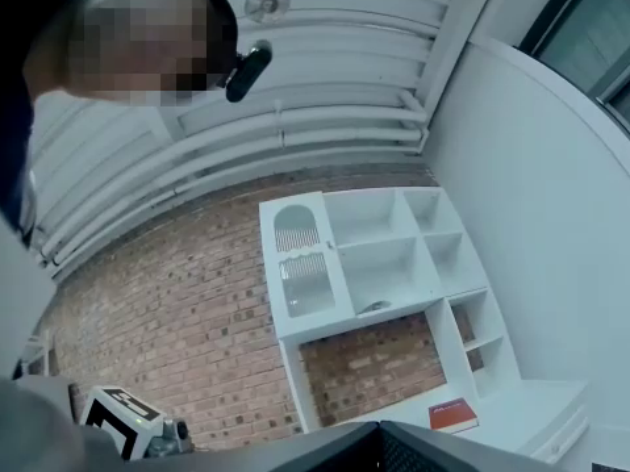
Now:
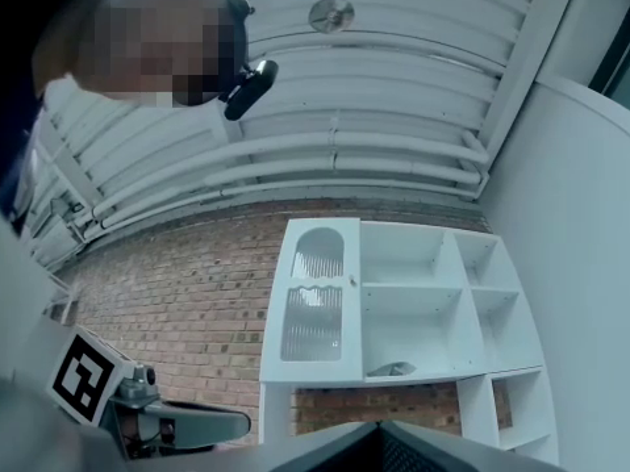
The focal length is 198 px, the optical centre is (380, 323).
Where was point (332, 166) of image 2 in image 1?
[281, 144]
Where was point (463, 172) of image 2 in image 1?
[405, 131]
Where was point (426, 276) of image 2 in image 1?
[386, 231]
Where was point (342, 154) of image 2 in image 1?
[289, 131]
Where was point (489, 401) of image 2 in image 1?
[451, 320]
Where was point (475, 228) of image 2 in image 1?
[421, 181]
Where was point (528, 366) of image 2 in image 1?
[476, 287]
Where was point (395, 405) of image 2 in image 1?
[381, 338]
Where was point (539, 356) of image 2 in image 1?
[485, 279]
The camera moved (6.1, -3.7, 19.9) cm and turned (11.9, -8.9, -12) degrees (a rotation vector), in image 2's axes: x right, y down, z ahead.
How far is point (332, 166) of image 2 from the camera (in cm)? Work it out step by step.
Same point in image 1: (281, 144)
Lens distortion: too large to triangulate
Estimated depth: about 101.9 cm
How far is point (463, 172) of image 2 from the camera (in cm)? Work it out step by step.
Same point in image 1: (405, 131)
Lens distortion: too large to triangulate
Estimated depth: about 108.4 cm
